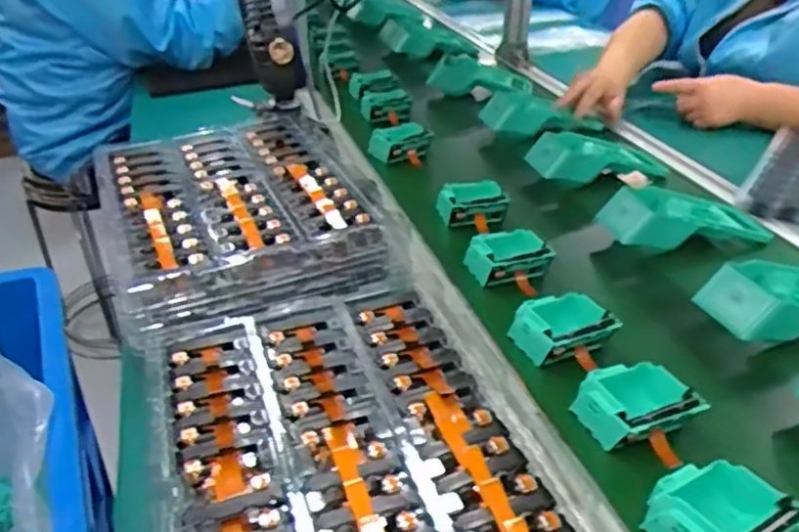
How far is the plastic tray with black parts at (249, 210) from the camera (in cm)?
74.5
